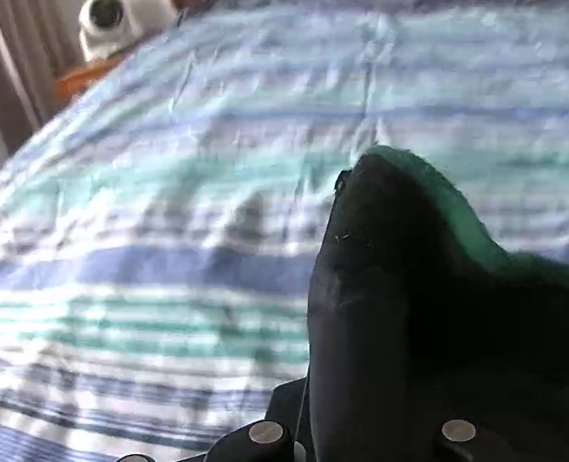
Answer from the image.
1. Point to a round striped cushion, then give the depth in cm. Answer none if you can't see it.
none
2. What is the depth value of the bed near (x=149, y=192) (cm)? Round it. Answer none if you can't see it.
48 cm.
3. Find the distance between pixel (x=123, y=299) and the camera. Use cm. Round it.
34 cm.
